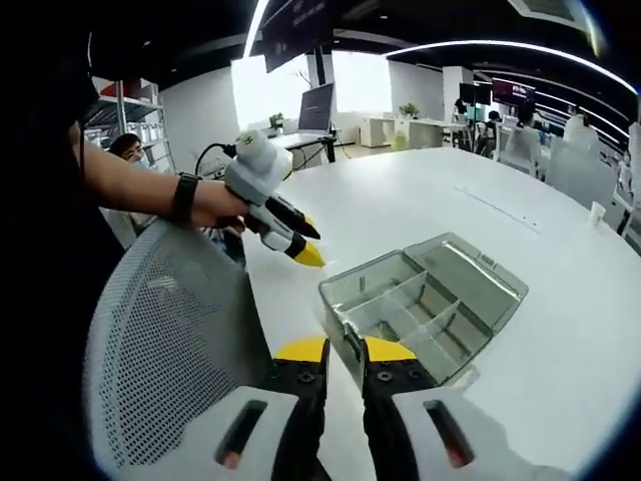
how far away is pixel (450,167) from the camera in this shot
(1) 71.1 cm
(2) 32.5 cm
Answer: (1) 71.1 cm
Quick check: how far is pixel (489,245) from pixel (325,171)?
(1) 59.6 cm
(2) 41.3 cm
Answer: (1) 59.6 cm
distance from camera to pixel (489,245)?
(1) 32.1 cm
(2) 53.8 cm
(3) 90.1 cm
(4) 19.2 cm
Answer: (1) 32.1 cm
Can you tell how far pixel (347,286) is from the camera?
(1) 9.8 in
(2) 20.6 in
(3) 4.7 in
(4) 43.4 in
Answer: (1) 9.8 in
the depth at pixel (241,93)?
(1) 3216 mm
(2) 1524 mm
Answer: (1) 3216 mm
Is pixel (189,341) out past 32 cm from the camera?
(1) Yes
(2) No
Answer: (2) No
